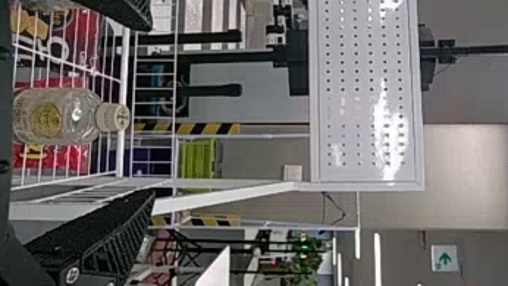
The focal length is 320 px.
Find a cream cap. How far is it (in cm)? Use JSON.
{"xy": [112, 116], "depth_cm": 33.5}
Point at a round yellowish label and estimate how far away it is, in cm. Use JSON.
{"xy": [47, 119], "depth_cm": 31.3}
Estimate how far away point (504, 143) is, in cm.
207.9
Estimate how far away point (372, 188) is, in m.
0.537
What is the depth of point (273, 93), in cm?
230.2
